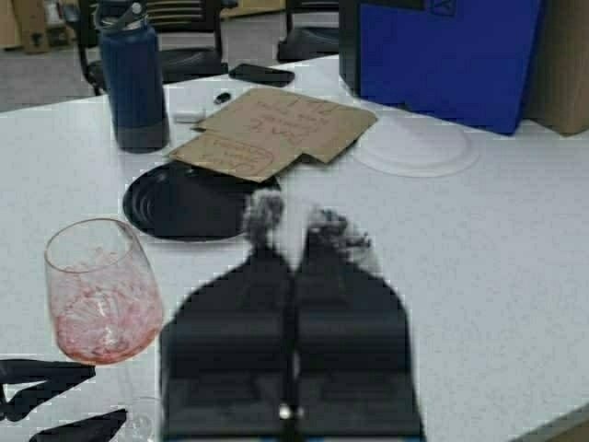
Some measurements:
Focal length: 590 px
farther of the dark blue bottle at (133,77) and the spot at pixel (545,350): the dark blue bottle at (133,77)
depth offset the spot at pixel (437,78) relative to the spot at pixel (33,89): -228.6 centimetres
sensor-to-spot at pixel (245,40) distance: 384.2 centimetres
